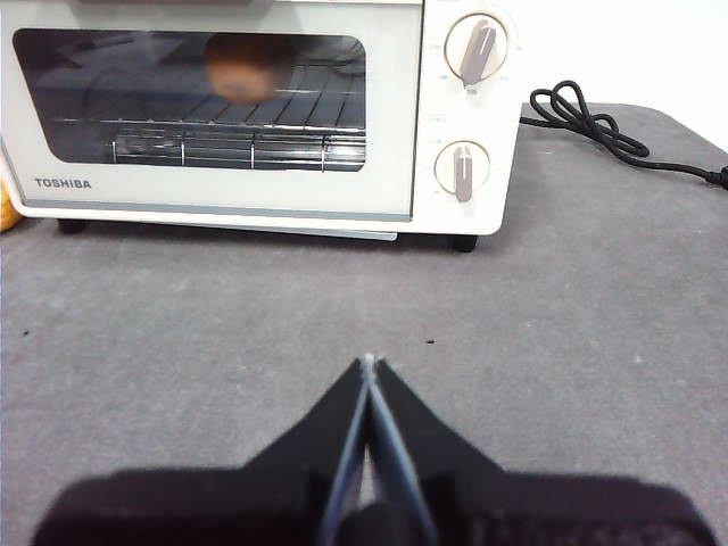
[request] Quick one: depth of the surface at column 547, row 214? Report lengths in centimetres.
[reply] 45.9 centimetres
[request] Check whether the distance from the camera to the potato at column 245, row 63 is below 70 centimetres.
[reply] yes
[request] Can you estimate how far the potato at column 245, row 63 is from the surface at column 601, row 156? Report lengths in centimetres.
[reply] 42.3 centimetres
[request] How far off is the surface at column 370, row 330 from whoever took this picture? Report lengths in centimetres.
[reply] 32.2 centimetres
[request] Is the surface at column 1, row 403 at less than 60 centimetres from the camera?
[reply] yes
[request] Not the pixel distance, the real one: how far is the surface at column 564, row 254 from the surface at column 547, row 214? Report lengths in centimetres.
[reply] 6.7 centimetres
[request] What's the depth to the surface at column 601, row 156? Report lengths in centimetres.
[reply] 57.7 centimetres
